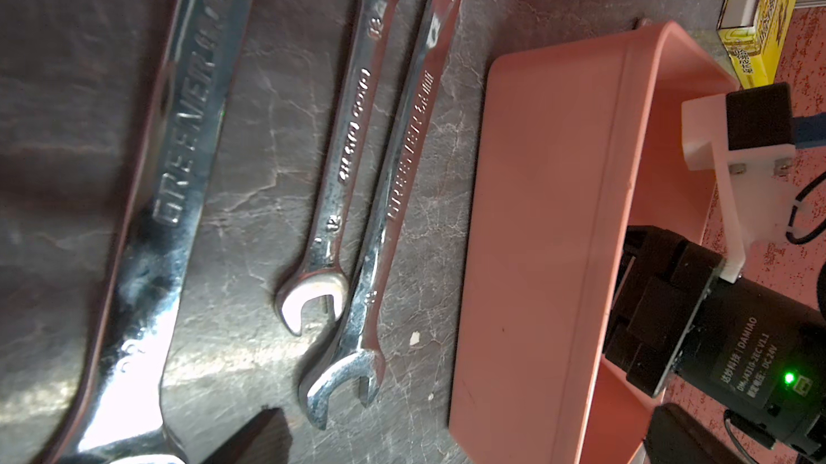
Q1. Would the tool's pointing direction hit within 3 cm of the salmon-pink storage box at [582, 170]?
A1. no

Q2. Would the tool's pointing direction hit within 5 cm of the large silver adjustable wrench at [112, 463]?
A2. no

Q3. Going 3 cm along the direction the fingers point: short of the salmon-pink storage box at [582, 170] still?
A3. yes

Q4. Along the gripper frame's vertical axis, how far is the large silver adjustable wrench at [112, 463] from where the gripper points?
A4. down 2.5 cm

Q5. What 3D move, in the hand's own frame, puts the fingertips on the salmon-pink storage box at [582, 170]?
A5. right 4.6 cm; up 3.3 cm; forward 8.0 cm

